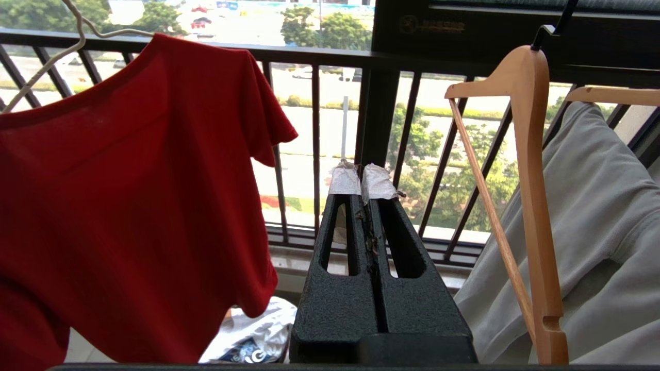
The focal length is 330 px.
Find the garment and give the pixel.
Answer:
[128,196]

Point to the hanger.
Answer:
[46,67]

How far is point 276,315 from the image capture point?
0.75 metres

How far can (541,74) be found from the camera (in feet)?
0.85
